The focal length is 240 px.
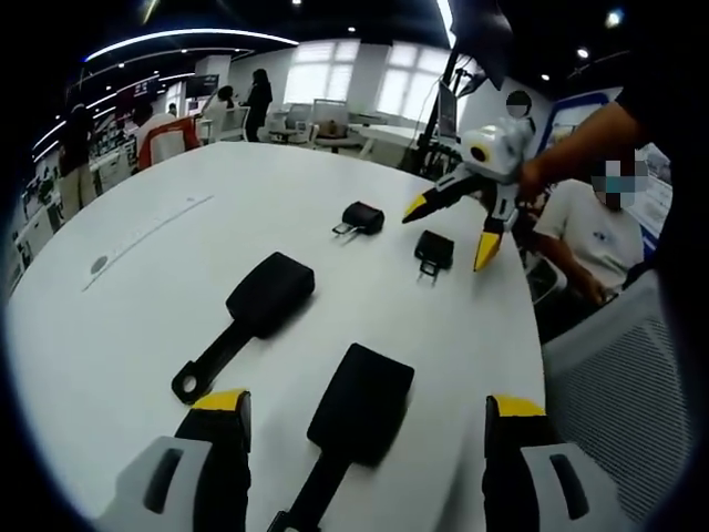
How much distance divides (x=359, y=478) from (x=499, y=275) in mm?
325

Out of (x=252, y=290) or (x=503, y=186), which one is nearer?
(x=252, y=290)

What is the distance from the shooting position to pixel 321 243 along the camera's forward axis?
289 mm

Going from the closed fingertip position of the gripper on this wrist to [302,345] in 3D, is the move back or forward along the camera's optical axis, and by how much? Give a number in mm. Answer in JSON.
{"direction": "forward", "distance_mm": 68}

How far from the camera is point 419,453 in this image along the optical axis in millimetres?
133

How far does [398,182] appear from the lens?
542 mm

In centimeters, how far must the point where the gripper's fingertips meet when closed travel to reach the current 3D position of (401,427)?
5.8

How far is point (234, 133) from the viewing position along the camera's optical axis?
2.310 m

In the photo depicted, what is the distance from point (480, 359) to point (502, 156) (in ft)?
0.767

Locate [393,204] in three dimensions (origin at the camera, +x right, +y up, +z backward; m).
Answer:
(0.055, 0.156, -0.424)

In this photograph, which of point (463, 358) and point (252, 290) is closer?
point (252, 290)

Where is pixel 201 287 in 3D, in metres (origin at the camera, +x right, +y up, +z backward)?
(-0.169, 0.000, -0.201)

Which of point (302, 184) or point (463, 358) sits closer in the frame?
point (463, 358)

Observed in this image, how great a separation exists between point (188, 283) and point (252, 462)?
0.621 ft

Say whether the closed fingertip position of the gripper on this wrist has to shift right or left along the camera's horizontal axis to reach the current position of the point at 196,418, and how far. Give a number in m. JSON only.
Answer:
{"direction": "left", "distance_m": 0.071}

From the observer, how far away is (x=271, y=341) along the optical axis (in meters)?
0.179

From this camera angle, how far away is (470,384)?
0.594 ft

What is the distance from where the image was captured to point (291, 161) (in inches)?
21.67

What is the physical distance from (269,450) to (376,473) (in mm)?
72

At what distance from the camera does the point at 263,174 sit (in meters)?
0.452

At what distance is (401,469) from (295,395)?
92 millimetres

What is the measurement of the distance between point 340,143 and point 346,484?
284.6 cm

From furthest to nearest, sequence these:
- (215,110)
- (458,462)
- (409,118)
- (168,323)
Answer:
(409,118), (215,110), (168,323), (458,462)

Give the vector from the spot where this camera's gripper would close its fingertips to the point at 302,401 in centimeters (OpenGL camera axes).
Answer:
(-4.7, -2.3, -3.4)

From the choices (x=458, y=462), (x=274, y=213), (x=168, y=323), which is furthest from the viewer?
(x=274, y=213)

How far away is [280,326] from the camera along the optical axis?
19.1cm

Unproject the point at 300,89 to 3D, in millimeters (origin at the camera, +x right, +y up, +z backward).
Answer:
(-1356, 4189, -3528)
